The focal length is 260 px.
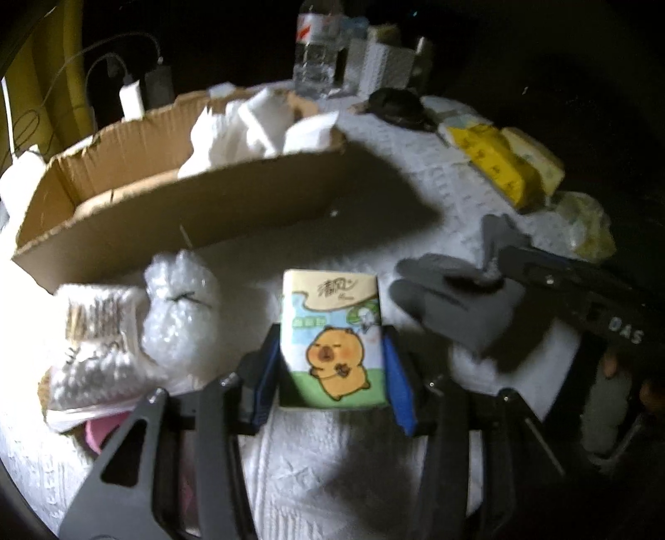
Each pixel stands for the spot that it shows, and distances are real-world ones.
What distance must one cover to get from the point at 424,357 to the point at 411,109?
33.2 centimetres

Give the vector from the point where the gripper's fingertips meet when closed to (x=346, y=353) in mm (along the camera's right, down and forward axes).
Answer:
(6, 0, -30)

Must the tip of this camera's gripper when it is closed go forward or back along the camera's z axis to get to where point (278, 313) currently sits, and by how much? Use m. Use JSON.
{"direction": "forward", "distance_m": 0.025}

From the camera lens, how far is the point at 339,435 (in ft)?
0.392

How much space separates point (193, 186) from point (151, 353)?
3.41 inches

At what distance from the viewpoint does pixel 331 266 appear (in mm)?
181

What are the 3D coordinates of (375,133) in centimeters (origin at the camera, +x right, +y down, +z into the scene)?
(6.0, -18.3, 30.9)

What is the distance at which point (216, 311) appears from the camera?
131 mm

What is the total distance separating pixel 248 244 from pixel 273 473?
0.152 meters

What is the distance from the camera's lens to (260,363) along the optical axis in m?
0.088

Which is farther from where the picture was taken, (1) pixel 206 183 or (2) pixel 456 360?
(2) pixel 456 360

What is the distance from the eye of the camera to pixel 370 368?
9.9 centimetres

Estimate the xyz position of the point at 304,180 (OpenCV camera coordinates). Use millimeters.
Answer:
(-17, -56, 156)

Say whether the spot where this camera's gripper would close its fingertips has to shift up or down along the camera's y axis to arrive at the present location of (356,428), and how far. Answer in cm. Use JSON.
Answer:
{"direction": "down", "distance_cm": 5.6}

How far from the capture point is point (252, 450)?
107 millimetres

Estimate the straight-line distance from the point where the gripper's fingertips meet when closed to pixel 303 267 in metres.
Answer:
0.061

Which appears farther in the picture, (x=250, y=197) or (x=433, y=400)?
(x=250, y=197)

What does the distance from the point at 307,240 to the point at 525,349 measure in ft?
0.682

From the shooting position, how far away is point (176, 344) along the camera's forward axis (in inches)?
3.68

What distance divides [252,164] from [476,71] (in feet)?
2.877

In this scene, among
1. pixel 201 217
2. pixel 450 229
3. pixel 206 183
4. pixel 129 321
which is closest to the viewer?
pixel 129 321

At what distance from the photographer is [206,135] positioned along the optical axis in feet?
0.547

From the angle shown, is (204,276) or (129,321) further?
(204,276)

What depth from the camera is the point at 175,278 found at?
11.3 centimetres

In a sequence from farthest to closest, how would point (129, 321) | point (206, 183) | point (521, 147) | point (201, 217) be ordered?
point (521, 147)
point (201, 217)
point (206, 183)
point (129, 321)

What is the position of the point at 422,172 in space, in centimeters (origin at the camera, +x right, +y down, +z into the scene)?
(10.7, -11.2, 27.1)

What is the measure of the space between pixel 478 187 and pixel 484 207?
3.8cm
